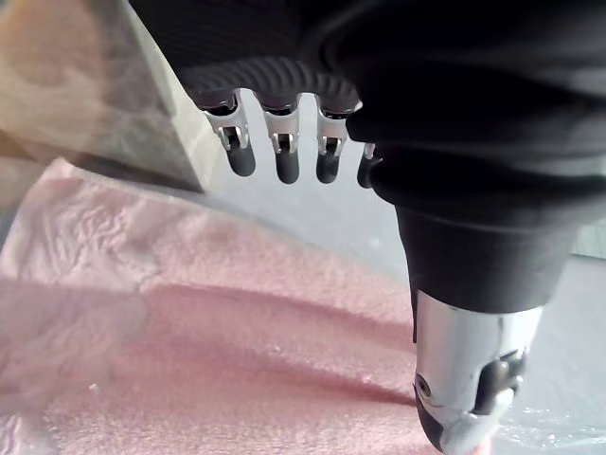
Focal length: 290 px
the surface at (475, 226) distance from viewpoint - 6.5 centimeters
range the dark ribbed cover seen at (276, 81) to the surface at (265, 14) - 2.5 centimeters
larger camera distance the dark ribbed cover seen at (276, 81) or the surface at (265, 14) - The dark ribbed cover seen at (276, 81)
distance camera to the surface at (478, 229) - 6.5 centimeters
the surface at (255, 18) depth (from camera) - 6.1 centimeters
